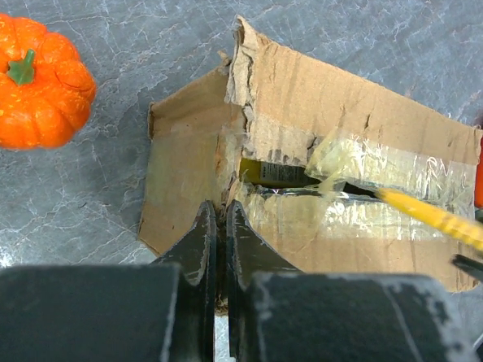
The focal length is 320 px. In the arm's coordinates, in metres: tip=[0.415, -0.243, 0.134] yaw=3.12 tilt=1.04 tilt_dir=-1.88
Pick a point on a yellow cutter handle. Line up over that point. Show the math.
Yellow cutter handle: at (463, 229)
Going straight down, the gripper lands at: (157, 207)
Offset right in the picture ≈ 0.069 m
Offset up in the picture ≈ -0.007 m
Picture right, in the arm's axes = (cos(yaw), sin(yaw)) = (cos(3.12), sin(3.12)) = (-1.000, 0.022)
Picture up, in the arm's axes = (-sin(yaw), cos(yaw)) = (-0.022, -1.000)
Move = offset right × picture right + offset up × picture up = 0.069 × (-1.000, 0.022) + (-0.007) × (-0.022, -1.000) = (-0.069, 0.009) m
New position = tip + move = (0.415, -0.243) + (-0.069, 0.009) = (0.346, -0.234) m
Distance to move = √((-0.069)² + 0.009²) = 0.070 m
Already lined up (within 0.02 m)? 0.070 ≥ 0.02, so no
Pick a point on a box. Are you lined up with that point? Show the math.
Box: at (277, 106)
Going straight down, the gripper lands at: (157, 207)
Offset right in the picture ≈ 0.019 m
Offset up in the picture ≈ 0.047 m
Picture right, in the arm's axes = (cos(yaw), sin(yaw)) = (cos(3.12), sin(3.12)) = (-1.000, 0.022)
Picture up, in the arm's axes = (-sin(yaw), cos(yaw)) = (-0.022, -1.000)
Move = offset right × picture right + offset up × picture up = 0.019 × (-1.000, 0.022) + 0.047 × (-0.022, -1.000) = (-0.020, -0.047) m
New position = tip + move = (0.415, -0.243) + (-0.020, -0.047) = (0.395, -0.290) m
Distance to move = √((-0.020)² + (-0.047)²) = 0.051 m
Lined up (within 0.02 m)? 0.051 ≥ 0.02, so no
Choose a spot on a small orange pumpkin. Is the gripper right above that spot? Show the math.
Small orange pumpkin: at (30, 89)
Going straight down, the gripper lands at: (157, 207)
Offset right in the picture ≈ -0.087 m
Offset up in the picture ≈ 0.067 m
Picture right, in the arm's axes = (cos(yaw), sin(yaw)) = (cos(3.12), sin(3.12)) = (-1.000, 0.022)
Picture up, in the arm's axes = (-sin(yaw), cos(yaw)) = (-0.022, -1.000)
Move = offset right × picture right + offset up × picture up = -0.087 × (-1.000, 0.022) + 0.067 × (-0.022, -1.000) = (0.086, -0.069) m
New position = tip + move = (0.415, -0.243) + (0.086, -0.069) = (0.501, -0.312) m
Distance to move = √(0.086² + (-0.069)²) = 0.110 m
Lined up (within 0.02 m)? 0.110 ≥ 0.02, so no
